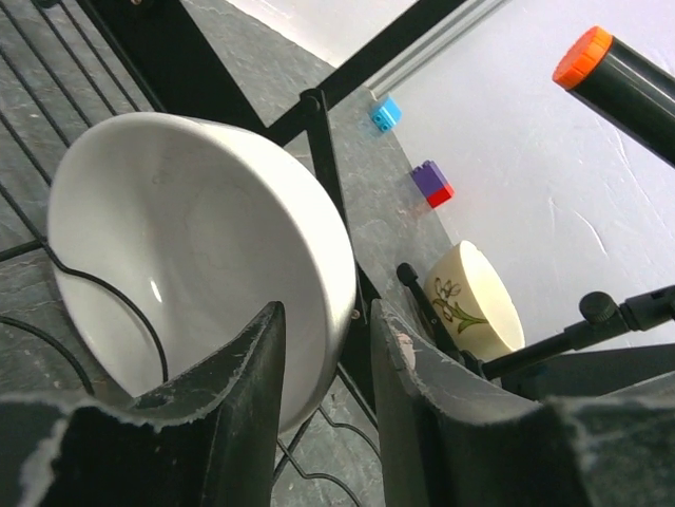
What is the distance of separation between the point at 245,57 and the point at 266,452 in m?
0.391

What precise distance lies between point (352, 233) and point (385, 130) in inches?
11.05

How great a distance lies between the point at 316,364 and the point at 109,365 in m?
0.092

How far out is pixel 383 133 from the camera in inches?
25.22

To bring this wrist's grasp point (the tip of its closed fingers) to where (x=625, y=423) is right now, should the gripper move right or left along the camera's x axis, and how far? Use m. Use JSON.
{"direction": "right", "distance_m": 0.024}

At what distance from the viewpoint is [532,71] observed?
62.3 centimetres

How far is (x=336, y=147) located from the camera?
48.1 cm

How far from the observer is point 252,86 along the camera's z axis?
395mm

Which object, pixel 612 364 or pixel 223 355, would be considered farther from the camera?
pixel 612 364

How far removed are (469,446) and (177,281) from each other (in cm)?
15.3

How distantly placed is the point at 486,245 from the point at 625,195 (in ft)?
0.591

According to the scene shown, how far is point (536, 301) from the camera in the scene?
2.039 feet

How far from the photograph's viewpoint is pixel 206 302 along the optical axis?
0.579ft

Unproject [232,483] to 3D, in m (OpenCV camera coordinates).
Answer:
(-0.015, 0.033, 0.064)

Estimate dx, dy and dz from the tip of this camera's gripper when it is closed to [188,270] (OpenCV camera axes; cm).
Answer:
(-5.4, -1.2, 2.5)

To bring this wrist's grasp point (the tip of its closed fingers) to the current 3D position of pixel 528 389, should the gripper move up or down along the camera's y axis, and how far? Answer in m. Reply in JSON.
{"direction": "down", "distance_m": 0.132}

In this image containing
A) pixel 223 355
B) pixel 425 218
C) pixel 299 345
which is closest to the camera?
pixel 223 355

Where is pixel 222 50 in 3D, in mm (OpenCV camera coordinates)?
(-98, -171, 382)

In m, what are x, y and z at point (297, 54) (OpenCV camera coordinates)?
(-0.046, -0.228, 0.522)

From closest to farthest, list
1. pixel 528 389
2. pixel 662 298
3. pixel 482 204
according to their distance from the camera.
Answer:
pixel 662 298 → pixel 528 389 → pixel 482 204

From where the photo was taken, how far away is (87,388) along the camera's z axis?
0.168 metres

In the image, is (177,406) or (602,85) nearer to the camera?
(177,406)

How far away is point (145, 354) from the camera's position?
6.92 inches

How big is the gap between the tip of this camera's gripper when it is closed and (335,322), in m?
0.027

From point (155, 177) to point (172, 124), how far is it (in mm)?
34

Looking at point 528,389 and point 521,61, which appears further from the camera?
point 521,61

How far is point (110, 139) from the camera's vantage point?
13.4 centimetres
